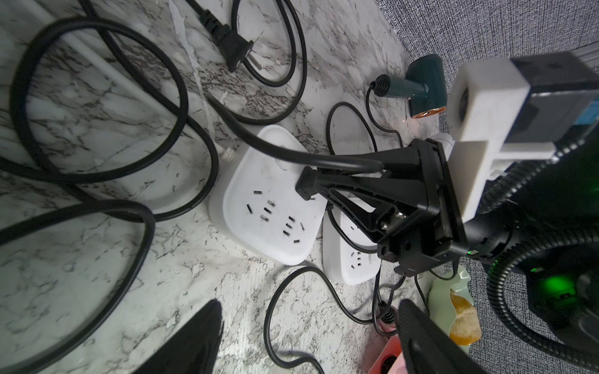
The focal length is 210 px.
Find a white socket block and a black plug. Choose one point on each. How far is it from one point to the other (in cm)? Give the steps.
White socket block: pixel (259, 211), depth ≈ 15.6 cm
Black plug: pixel (234, 45), depth ≈ 16.8 cm
Offset across the image ≈ 12.6 cm
Depth offset = 16.8 − 15.6 = 1.2 cm
Straight-line distance = √(offset across the image² + depth offset²) = √(12.6² + 1.2²) = 12.7 cm
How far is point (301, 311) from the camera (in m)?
0.22
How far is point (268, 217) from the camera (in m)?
0.16
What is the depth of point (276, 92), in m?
0.21
